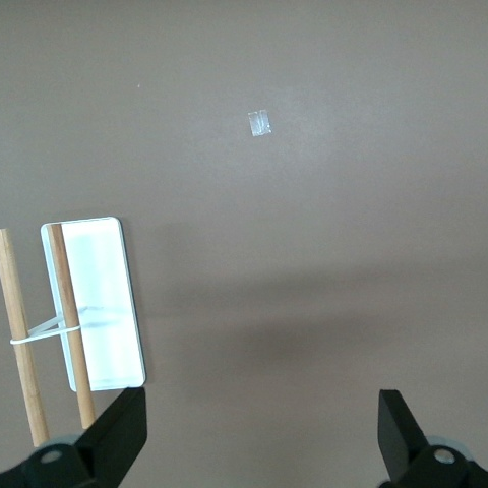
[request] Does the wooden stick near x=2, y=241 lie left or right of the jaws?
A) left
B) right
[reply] A
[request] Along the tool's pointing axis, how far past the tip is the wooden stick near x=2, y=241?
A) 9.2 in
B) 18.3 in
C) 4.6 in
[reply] A
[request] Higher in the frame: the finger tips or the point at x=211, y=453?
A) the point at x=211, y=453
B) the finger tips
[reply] B
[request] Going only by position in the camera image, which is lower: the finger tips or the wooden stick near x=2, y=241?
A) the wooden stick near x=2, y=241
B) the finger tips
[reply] B
